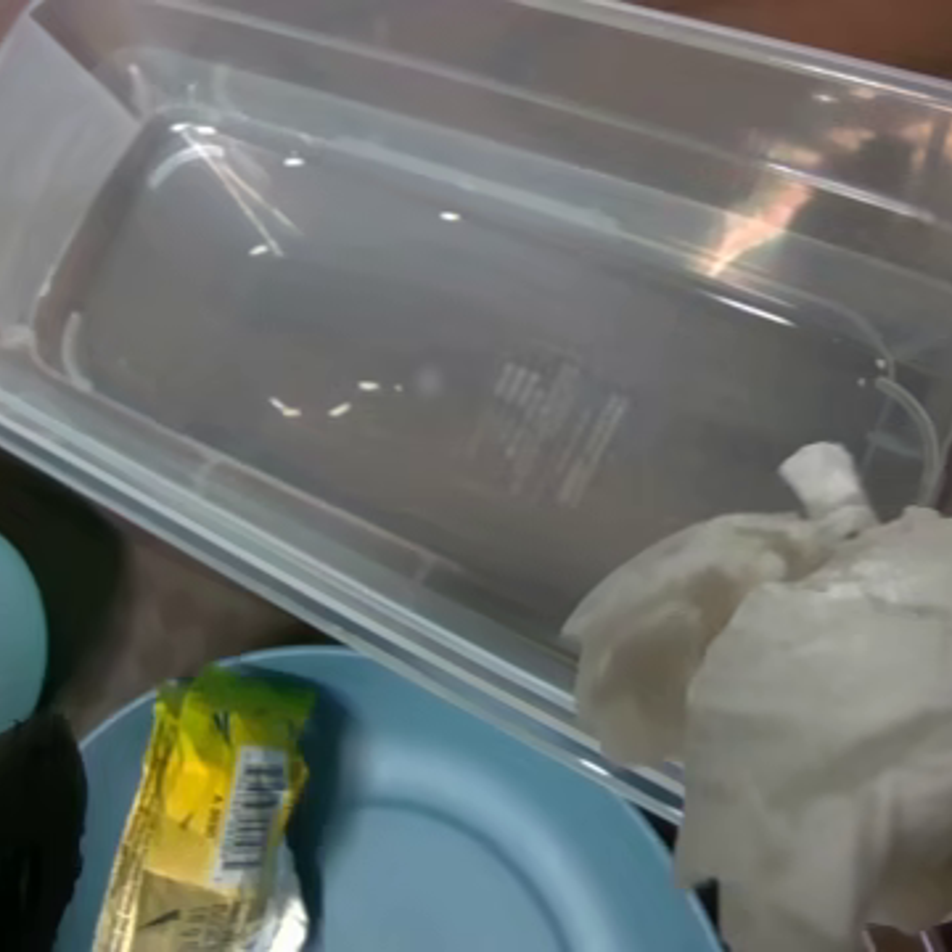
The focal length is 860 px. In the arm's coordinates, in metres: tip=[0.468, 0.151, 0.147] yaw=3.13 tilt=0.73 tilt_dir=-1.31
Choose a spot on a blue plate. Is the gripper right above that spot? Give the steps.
Blue plate: pixel (469, 847)
Spot straight below the gripper: (617, 741)
Error right in the image ≈ -0.042 m
Error up in the image ≈ -0.028 m
Image right, in the arm's axes = (cos(yaw), sin(yaw)) = (cos(3.13), sin(3.13)) = (-1.000, 0.012)
Image up, in the arm's axes = (-sin(yaw), cos(yaw)) = (-0.012, -1.000)
Move = error right * image right + error up * image up = -0.042 * (-1.000, 0.012) + (-0.028) * (-0.012, -1.000) = (0.042, 0.027) m
Goal = tip + move = (0.468, 0.151) + (0.042, 0.027) = (0.510, 0.178) m
Distance to move = sqrt(0.042^2 + 0.027^2) = 0.050 m
Lined up (within 0.02 m)? 0.050 >= 0.02, so no
